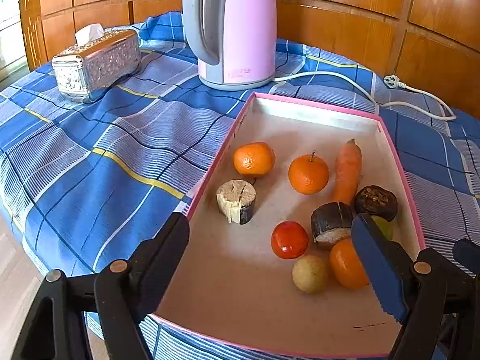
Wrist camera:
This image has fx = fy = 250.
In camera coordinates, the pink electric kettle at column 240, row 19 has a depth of 335 mm.
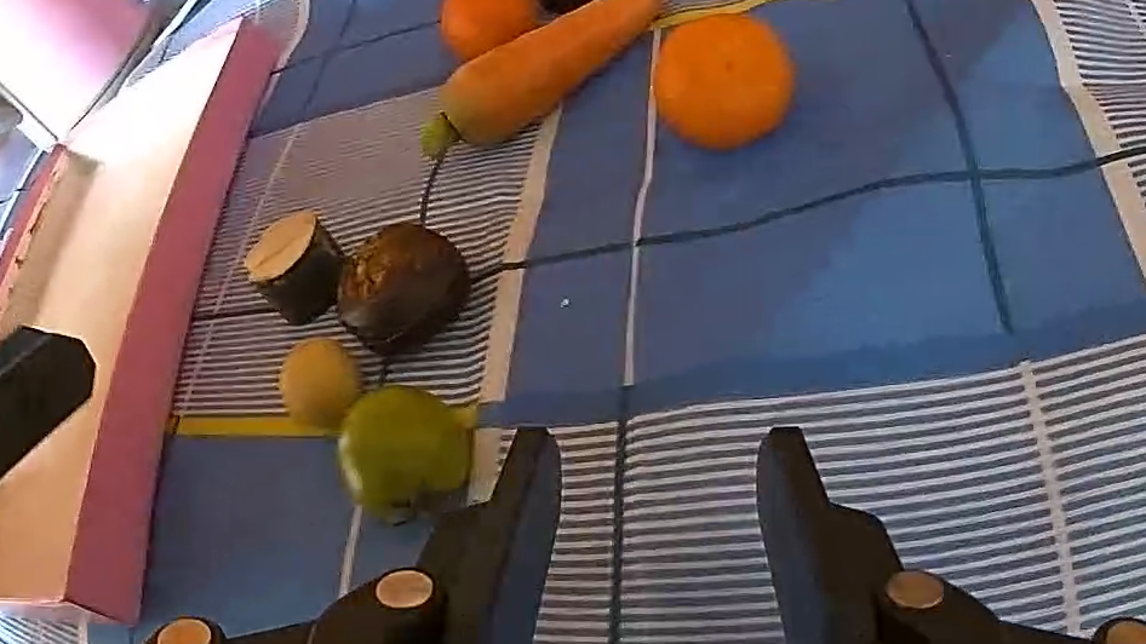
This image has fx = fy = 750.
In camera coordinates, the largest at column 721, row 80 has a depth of 200 mm.
